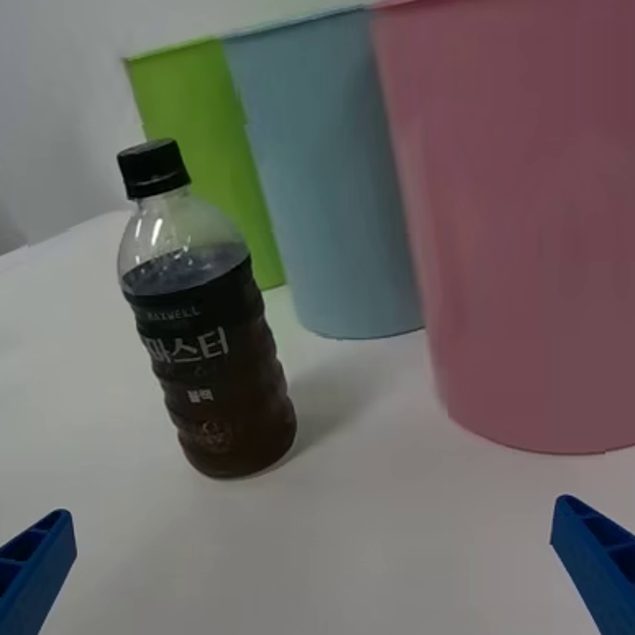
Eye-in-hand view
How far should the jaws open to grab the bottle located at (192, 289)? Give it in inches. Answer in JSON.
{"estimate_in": 2.6}
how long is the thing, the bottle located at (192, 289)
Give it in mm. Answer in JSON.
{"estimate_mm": 182}
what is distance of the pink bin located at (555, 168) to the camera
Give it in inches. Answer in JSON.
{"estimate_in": 10.3}
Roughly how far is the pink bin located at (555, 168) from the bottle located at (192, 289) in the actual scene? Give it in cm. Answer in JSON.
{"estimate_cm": 17.0}
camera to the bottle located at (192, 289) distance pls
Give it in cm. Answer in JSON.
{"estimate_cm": 31.0}
